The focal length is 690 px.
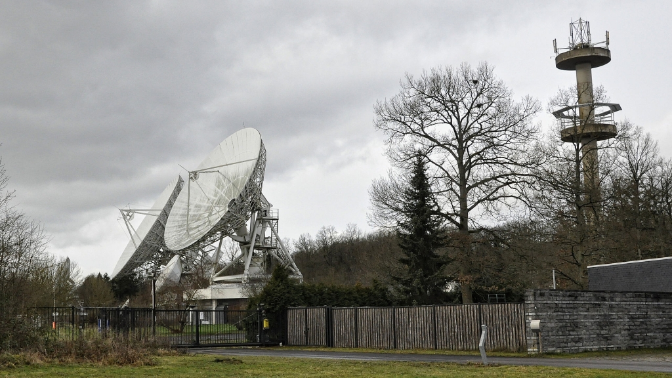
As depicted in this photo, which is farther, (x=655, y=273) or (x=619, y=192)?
(x=619, y=192)

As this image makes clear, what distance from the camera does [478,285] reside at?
121 ft

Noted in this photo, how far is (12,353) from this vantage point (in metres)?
17.4

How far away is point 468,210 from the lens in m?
37.1

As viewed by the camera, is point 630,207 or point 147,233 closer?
point 630,207

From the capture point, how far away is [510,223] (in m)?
40.1

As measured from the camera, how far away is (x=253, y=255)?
196ft

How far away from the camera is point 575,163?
4072cm

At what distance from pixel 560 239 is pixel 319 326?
55.0ft

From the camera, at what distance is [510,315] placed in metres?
22.3

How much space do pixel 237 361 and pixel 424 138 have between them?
2225 cm

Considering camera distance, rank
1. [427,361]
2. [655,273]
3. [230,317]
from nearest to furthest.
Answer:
[427,361]
[655,273]
[230,317]

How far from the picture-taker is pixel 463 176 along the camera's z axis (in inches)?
1474

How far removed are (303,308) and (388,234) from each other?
368 inches

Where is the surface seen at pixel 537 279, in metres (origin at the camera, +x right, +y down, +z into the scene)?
(12.25, 5.49, 41.88)

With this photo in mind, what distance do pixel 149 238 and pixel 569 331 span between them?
43.2m

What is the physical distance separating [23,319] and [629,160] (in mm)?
41150

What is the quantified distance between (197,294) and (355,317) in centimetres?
4050

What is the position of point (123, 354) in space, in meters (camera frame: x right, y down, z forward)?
(-5.51, 4.27, 17.81)

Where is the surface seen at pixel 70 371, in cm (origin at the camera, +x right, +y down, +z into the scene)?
(-591, 406, 1532)

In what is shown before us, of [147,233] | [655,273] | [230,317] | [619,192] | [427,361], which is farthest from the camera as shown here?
[147,233]

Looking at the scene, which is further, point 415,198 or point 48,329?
point 415,198

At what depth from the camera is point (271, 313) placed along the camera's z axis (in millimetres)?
32656
